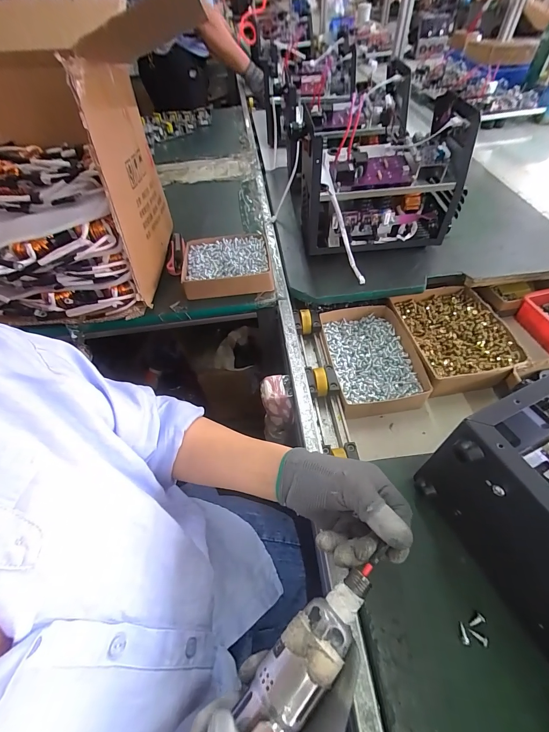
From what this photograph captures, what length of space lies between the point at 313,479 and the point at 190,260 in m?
0.513

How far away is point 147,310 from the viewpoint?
58.9cm

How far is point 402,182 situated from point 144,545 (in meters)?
0.649

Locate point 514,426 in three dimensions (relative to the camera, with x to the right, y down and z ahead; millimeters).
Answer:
(216, 55, 282)

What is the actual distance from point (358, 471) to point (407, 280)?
43.9 centimetres

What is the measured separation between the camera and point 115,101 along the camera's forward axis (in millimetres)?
473

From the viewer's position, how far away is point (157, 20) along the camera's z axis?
1.704 feet

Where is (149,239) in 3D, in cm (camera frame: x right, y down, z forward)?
(-23.0, -23.1, 58.1)

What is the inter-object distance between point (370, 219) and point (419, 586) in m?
0.581

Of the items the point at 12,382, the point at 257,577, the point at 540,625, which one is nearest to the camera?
the point at 12,382

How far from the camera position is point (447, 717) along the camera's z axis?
0.257 metres

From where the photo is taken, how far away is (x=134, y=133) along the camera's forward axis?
0.544 m

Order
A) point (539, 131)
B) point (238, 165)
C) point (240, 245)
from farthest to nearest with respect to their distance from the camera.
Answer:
1. point (539, 131)
2. point (238, 165)
3. point (240, 245)

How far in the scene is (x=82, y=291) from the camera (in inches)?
22.27

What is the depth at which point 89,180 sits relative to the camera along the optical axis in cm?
54.7

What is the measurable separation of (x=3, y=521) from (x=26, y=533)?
0.014 m

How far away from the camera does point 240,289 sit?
584mm

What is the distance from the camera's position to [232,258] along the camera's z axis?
62.9cm

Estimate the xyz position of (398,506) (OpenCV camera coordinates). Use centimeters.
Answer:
(11.2, 12.6, 28.0)

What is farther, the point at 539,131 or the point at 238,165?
the point at 539,131

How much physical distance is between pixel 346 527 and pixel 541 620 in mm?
175

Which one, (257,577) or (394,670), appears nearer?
(394,670)
